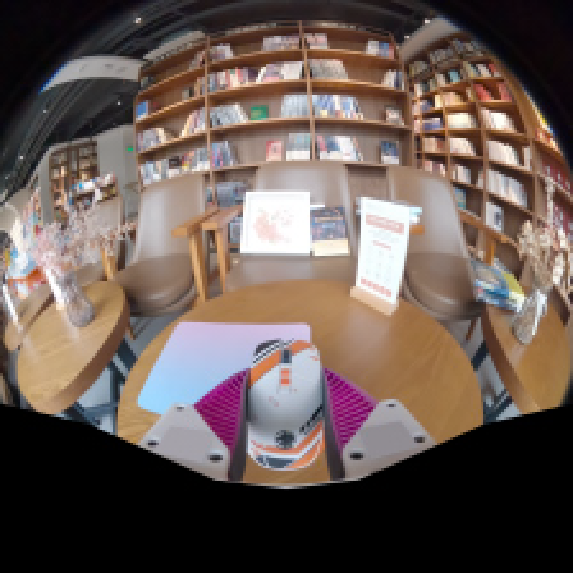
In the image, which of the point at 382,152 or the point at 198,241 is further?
the point at 382,152

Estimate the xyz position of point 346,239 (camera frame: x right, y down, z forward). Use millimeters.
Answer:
(248, -193, 892)

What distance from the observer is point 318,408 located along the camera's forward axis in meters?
0.13

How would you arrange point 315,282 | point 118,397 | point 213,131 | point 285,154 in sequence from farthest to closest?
1. point 285,154
2. point 213,131
3. point 118,397
4. point 315,282

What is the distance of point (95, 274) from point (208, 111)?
154.8 cm

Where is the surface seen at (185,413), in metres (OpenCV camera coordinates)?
(-0.050, 0.063, 0.089)

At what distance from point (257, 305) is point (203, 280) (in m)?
0.48

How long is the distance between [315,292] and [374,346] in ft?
0.62

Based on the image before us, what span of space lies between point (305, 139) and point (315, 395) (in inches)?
72.75

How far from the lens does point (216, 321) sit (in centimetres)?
42.6

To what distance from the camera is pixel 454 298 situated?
1.924 ft

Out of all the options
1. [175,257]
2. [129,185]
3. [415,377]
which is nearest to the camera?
[415,377]

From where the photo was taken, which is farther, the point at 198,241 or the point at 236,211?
the point at 236,211

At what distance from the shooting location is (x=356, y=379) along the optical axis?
0.29 metres

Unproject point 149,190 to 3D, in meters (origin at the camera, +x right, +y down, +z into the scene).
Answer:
(-0.775, -0.538, 1.004)

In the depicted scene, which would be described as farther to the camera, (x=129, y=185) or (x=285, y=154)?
(x=129, y=185)

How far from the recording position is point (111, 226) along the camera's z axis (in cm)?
102.0

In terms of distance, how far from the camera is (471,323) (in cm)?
89.0

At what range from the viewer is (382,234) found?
37.7 cm

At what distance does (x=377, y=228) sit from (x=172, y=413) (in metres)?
0.41

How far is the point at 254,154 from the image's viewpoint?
6.016 feet

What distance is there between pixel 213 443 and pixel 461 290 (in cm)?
85.8

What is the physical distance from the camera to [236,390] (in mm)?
120
